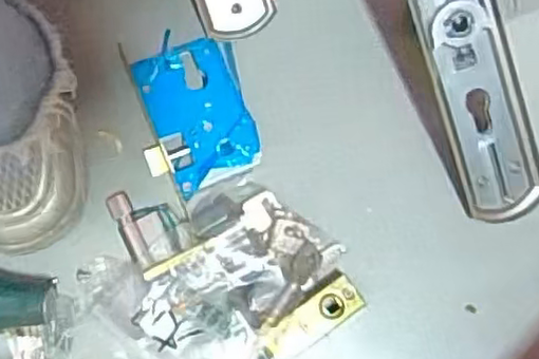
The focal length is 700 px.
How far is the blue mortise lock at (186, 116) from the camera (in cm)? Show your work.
Edge pixels: (164, 30), (215, 183)
Real size ≈ 10.4 cm
Size in pixels = √((215 - 164)² + (183 - 30)²) = 161 px
Depth = focal length × real size / size in pixels = 700 × 10.4 / 161 = 45.2 cm
